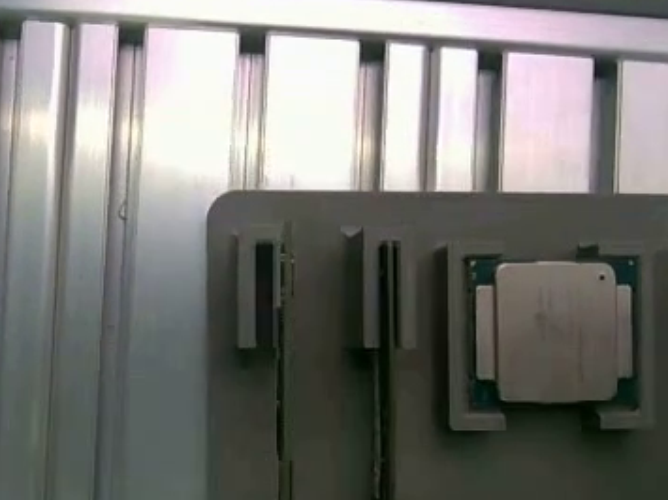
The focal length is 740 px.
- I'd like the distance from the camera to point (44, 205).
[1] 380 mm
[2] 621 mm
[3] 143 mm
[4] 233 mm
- 4
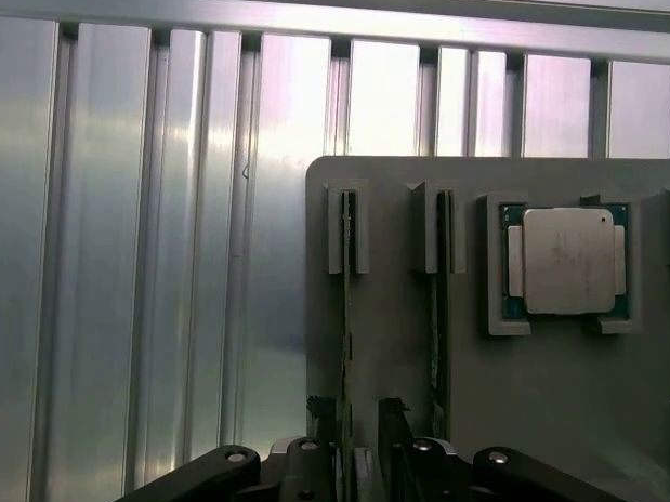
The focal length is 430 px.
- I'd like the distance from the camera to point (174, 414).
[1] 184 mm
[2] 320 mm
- 1
